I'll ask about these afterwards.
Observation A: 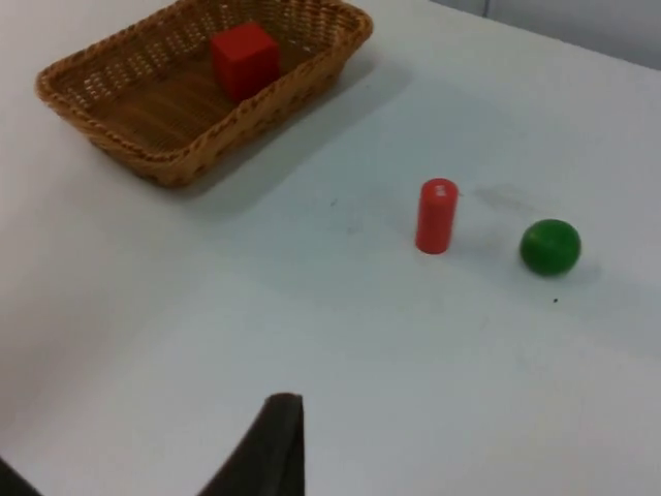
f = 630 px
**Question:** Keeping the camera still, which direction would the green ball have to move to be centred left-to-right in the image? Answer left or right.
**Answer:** left

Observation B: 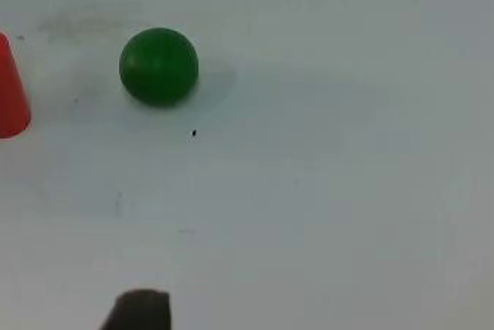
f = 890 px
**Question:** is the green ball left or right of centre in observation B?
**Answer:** left

